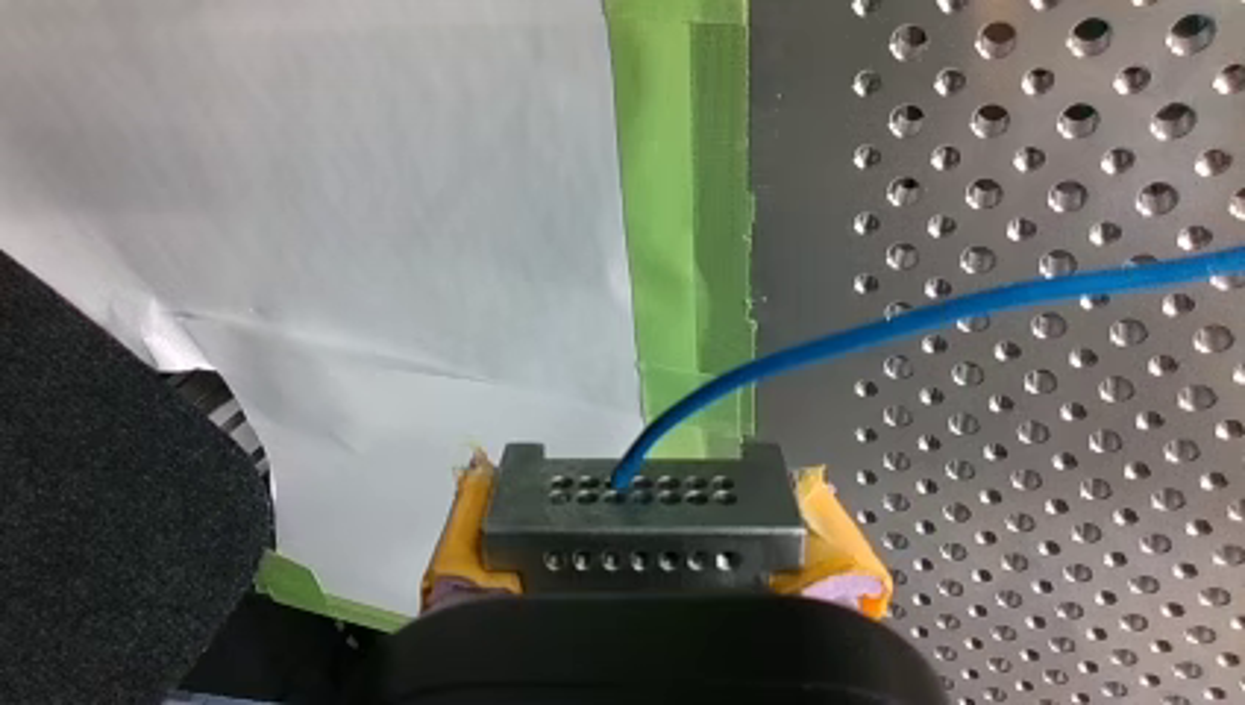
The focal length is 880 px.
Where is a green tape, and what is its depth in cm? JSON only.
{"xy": [676, 36], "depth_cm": 24.2}
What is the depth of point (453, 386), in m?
0.385
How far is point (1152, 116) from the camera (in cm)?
20.9
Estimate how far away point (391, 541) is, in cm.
48.7
